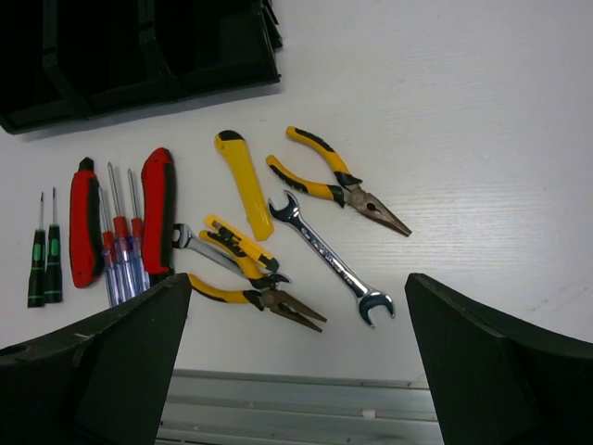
Prompt: Is the x-value of the silver wrench near x=369, y=297 larger than that of the screwdriver near x=35, y=300 in the image?
Response: yes

Prompt: Which vertical rule-of-thirds line is the screwdriver near x=35, y=300 nearer to: right or left?
Response: left

